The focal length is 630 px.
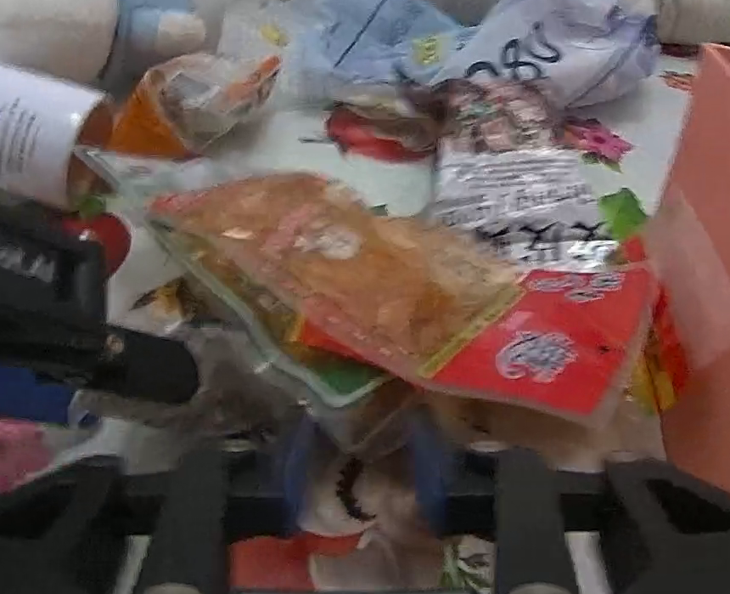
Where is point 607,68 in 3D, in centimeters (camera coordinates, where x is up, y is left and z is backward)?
(14.0, -15.0, -35.2)

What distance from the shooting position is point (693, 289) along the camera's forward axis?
0.20m

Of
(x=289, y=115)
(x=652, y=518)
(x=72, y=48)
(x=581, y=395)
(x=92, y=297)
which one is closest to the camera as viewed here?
(x=652, y=518)

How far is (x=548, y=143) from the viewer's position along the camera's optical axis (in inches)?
10.54

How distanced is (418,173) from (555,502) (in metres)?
0.26

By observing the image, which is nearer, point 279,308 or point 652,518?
point 652,518

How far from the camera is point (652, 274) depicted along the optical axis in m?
0.21

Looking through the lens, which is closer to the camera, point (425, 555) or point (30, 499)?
point (30, 499)

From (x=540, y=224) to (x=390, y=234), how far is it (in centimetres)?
8.2

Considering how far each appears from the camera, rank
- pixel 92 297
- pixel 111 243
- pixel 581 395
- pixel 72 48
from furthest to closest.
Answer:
1. pixel 72 48
2. pixel 111 243
3. pixel 581 395
4. pixel 92 297

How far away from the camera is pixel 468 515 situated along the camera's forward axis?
92 mm

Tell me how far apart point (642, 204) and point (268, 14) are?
0.26m

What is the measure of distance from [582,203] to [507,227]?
1.39 inches

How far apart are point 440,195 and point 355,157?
0.08 m

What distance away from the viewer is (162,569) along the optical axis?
0.06 m

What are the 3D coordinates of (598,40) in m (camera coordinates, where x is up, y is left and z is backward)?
(0.155, -0.143, -0.344)

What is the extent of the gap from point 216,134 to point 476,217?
0.461ft

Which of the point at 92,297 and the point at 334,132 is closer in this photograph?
the point at 92,297

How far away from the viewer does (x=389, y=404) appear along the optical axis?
0.18 meters

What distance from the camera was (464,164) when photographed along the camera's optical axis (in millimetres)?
272

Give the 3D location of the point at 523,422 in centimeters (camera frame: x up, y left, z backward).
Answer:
(-4.4, -5.5, -21.3)

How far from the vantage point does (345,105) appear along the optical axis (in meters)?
0.37

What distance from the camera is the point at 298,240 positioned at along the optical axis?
20.3 cm
